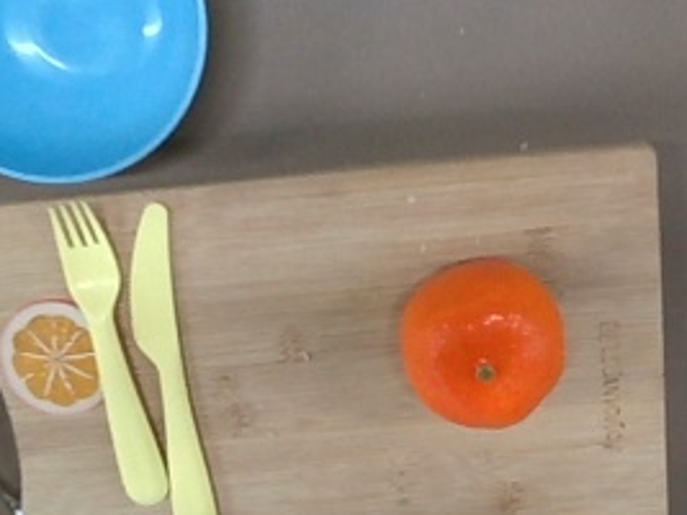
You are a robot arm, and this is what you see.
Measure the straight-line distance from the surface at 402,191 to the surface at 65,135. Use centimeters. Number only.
15.4

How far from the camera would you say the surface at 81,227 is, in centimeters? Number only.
47.3

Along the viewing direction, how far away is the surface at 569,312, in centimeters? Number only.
47.6

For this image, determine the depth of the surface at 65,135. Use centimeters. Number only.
45.4

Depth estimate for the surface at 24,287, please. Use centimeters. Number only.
48.7

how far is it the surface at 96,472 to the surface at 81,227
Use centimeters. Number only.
12.9

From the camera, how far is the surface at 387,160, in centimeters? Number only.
47.5

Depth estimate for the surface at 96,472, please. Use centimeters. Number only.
51.5

